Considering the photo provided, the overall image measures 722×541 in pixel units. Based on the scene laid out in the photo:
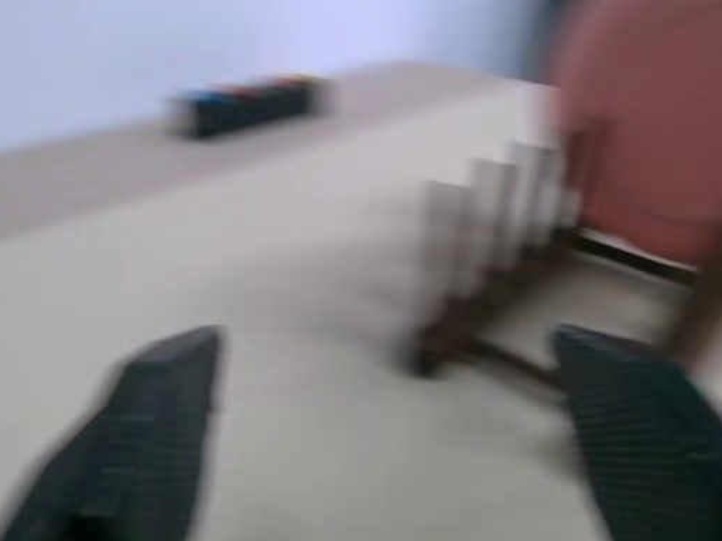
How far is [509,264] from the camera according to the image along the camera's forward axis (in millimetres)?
355

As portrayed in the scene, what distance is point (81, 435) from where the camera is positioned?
0.214 feet

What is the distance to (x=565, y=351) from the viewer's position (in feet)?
0.336

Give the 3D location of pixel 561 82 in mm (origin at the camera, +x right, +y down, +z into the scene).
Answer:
(130, -122, 374)

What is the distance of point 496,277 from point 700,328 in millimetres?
106

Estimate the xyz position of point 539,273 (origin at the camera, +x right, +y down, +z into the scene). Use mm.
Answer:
(107, 2, 344)

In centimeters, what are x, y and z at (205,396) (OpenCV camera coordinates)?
(-2.6, 2.1, 9.3)

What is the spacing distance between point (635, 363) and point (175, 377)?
0.064 m

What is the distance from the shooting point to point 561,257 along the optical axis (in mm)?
365

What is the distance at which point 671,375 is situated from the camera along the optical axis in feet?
0.250

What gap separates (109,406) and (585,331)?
0.260 feet

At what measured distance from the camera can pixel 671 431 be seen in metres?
0.069

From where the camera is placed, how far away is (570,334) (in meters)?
0.102

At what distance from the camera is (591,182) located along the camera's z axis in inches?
14.74

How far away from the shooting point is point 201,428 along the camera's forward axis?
0.290 ft
